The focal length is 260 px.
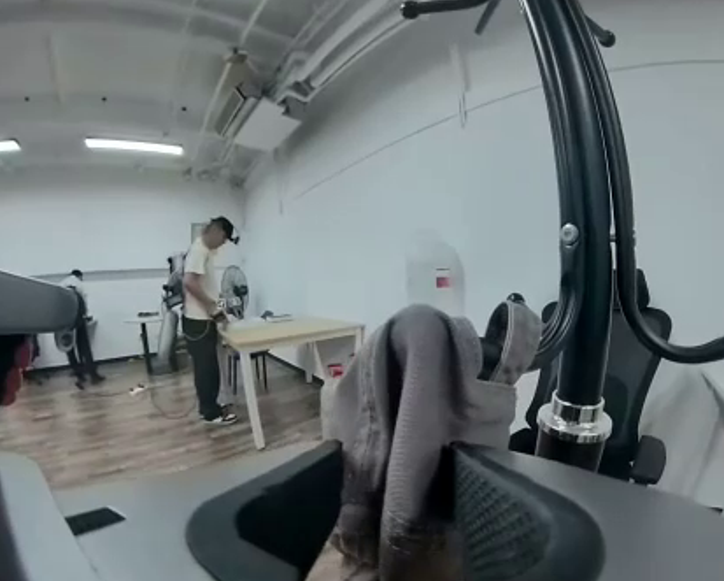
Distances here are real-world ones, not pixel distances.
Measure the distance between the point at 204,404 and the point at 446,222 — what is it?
254.9 cm

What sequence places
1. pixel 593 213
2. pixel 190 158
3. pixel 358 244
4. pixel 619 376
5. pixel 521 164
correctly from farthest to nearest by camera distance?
pixel 190 158 → pixel 358 244 → pixel 521 164 → pixel 619 376 → pixel 593 213

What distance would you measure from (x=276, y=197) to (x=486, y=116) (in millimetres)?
3087

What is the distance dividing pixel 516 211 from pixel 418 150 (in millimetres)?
885

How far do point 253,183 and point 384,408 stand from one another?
5.253 meters

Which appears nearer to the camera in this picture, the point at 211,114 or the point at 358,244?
the point at 358,244

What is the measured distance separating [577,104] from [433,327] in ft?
0.583

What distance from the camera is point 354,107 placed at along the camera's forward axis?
92.21 inches

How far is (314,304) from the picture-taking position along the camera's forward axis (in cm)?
290.5

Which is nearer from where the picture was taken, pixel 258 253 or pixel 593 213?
pixel 593 213

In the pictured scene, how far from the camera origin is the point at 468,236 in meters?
1.487

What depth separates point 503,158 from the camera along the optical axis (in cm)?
129.6

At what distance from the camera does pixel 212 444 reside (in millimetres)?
1882

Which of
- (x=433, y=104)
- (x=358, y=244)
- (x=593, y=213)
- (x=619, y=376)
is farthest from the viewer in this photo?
(x=358, y=244)

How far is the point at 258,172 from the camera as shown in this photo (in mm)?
4370

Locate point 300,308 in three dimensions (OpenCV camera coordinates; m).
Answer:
(-0.737, 0.205, 3.171)

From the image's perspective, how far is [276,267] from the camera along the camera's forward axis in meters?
3.711

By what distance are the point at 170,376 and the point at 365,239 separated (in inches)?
131.07

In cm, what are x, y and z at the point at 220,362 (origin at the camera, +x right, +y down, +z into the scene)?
(-136.9, 66.3, 237.2)

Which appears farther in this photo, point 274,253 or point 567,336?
point 274,253

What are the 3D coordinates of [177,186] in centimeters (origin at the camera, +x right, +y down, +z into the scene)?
(-330.1, -186.4, 423.5)

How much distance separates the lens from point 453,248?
1.503m

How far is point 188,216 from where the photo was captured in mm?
4384
